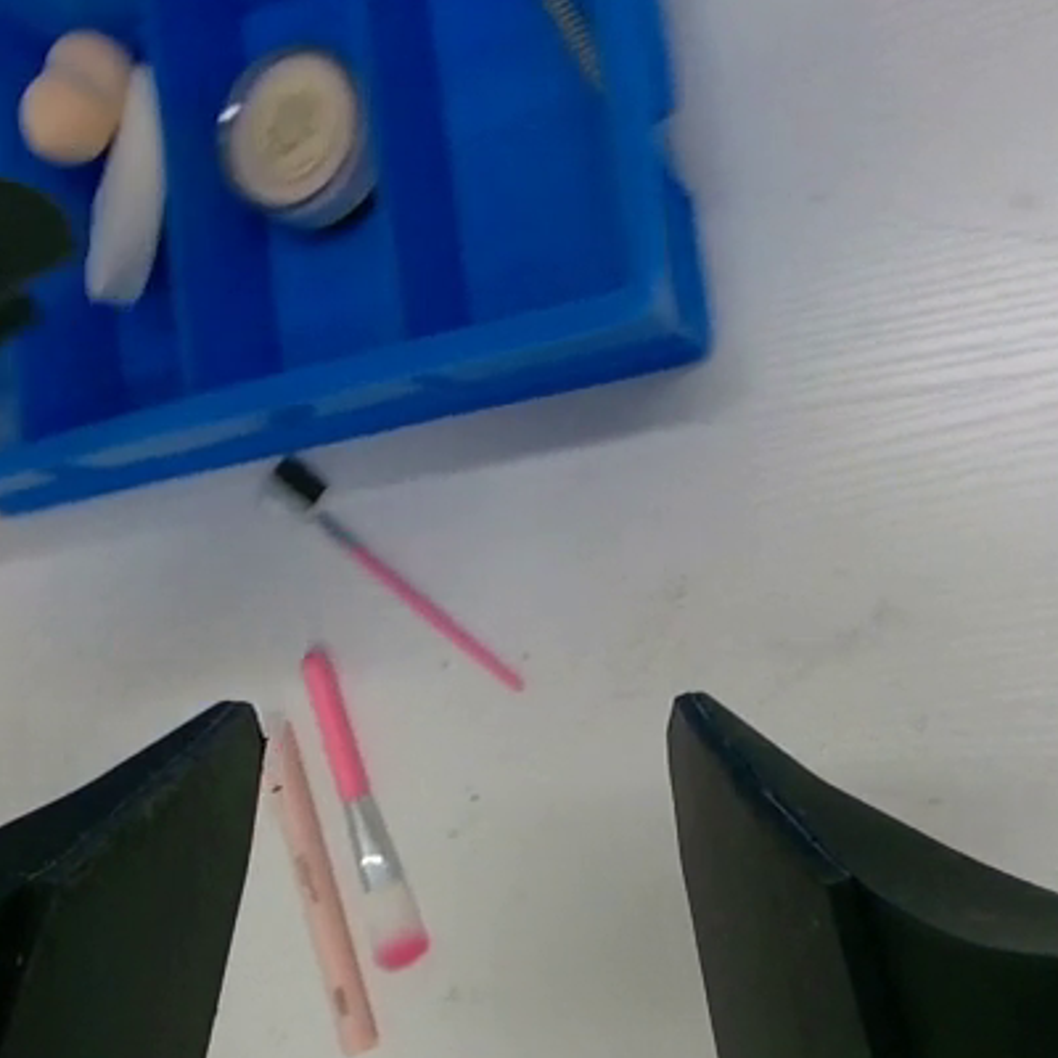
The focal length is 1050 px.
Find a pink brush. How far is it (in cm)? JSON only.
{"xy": [392, 911], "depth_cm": 39.5}
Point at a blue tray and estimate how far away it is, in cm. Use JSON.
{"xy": [522, 263], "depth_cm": 36.7}
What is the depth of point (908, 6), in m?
0.32
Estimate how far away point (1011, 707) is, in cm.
31.1
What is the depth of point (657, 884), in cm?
35.7
